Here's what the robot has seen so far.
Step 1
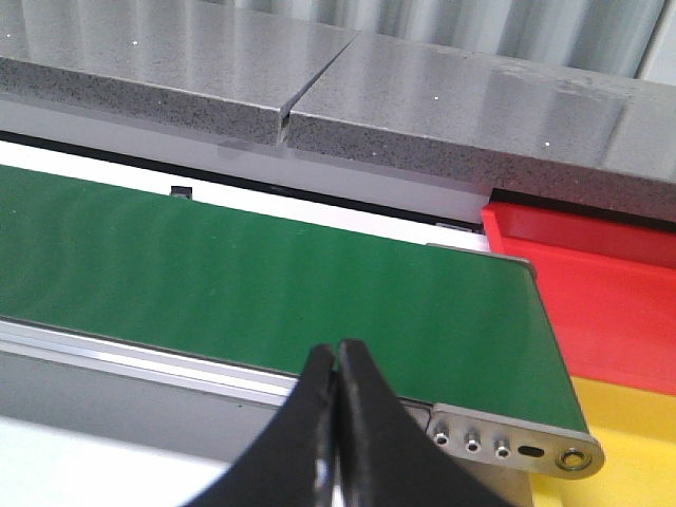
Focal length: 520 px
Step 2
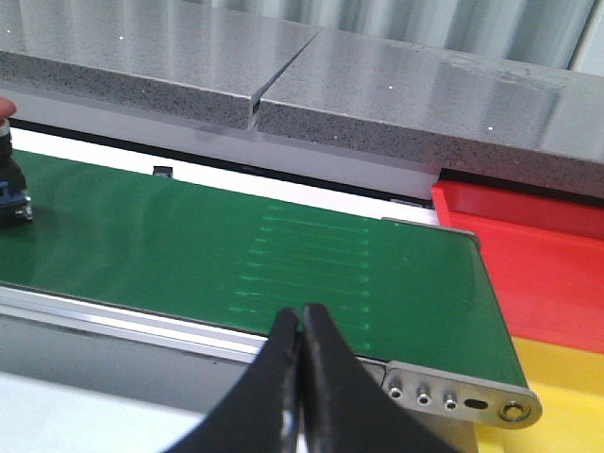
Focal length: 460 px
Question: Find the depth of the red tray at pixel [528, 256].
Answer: 48.7 cm.

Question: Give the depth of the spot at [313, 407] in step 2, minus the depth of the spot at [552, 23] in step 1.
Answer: -93.8 cm.

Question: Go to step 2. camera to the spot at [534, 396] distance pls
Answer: 23.7 cm.

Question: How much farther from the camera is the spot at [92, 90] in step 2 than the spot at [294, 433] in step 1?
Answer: 45.7 cm.

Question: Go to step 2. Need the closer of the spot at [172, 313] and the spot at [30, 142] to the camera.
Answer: The spot at [172, 313].

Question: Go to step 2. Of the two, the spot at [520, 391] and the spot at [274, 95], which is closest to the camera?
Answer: The spot at [520, 391].

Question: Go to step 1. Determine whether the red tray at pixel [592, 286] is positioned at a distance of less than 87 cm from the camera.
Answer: Yes.

